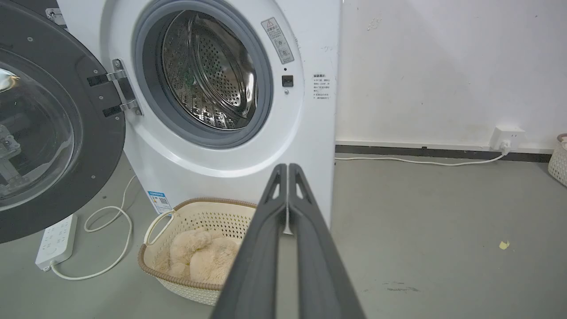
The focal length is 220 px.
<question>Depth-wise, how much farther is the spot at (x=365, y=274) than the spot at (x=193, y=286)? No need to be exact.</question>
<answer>By about 14cm.</answer>
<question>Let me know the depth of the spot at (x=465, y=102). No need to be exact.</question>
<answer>Around 84cm.</answer>
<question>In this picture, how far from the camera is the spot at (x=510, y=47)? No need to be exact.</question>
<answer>About 71cm from the camera.</answer>
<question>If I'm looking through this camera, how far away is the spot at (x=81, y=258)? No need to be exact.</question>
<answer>Depth: 68cm.</answer>
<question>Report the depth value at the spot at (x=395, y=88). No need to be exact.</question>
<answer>It's about 87cm away.</answer>
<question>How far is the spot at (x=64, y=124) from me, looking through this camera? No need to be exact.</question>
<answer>Roughly 43cm.</answer>
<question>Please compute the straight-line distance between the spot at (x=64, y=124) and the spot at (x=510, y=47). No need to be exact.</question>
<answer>About 131cm.</answer>
